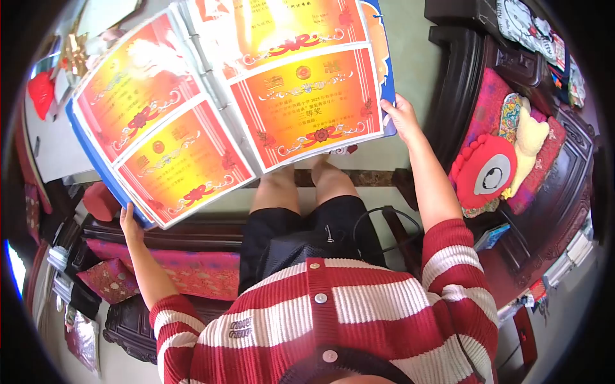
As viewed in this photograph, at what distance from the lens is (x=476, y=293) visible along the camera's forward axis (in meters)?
0.15

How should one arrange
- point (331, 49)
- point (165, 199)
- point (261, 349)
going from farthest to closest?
point (165, 199)
point (331, 49)
point (261, 349)

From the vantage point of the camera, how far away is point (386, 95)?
366 mm

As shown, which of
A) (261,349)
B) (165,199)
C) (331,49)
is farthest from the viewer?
(165,199)

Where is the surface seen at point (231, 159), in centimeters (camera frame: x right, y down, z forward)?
(-15.7, -7.6, 38.3)

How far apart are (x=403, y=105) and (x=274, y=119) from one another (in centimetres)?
27.9

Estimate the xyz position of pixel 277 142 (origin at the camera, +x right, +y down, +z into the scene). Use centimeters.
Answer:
(-6.5, -11.4, 40.3)

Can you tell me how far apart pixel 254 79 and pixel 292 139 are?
0.505 ft

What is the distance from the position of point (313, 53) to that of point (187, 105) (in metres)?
0.25

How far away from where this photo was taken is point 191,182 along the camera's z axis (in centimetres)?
38.3

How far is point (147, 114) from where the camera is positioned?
0.26 metres

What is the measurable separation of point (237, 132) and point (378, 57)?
32.8 centimetres

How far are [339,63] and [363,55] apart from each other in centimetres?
5.6

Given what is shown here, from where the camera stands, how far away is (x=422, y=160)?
35.0cm

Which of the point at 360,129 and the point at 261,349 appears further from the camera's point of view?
the point at 360,129

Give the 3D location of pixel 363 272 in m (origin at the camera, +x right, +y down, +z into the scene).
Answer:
(0.071, 0.098, 0.231)

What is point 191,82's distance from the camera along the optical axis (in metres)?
0.26

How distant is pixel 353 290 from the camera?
0.651 ft

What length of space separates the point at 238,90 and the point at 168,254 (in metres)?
0.84

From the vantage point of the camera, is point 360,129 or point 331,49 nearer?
point 331,49

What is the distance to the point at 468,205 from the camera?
68.0 centimetres

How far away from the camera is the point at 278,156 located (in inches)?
16.59
